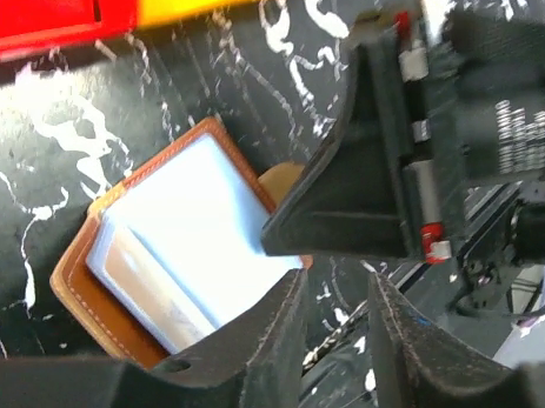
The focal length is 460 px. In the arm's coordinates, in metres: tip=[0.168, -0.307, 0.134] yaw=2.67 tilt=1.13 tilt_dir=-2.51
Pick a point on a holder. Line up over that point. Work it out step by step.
Holder: pixel (175, 251)
Going straight down, the gripper lands at: (192, 272)
Offset right in the image ≈ -0.008 m
Offset up in the image ≈ 0.009 m
Image right, in the arm's axes = (cos(yaw), sin(yaw)) = (cos(2.67), sin(2.67)) = (-0.891, 0.454)
Image up, in the arm's axes = (-sin(yaw), cos(yaw)) = (-0.454, -0.891)
Move = offset right × image right + offset up × image up = -0.008 × (-0.891, 0.454) + 0.009 × (-0.454, -0.891) = (0.003, -0.012) m
Goal = tip + move = (0.168, -0.307) + (0.003, -0.012) = (0.171, -0.319) m
Distance to move = √(0.003² + (-0.012)²) = 0.012 m
Already lined up (within 0.02 m)? 0.012 < 0.02, so yes
